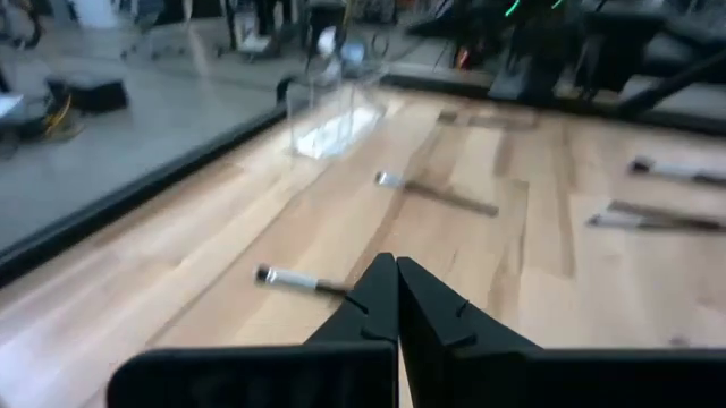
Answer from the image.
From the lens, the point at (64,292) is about 24 centimetres away.
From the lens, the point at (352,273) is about 25 centimetres away.
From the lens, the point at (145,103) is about 245 centimetres away.
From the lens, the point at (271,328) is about 22 centimetres away.
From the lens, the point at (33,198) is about 166 centimetres away.
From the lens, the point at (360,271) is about 25 centimetres away.
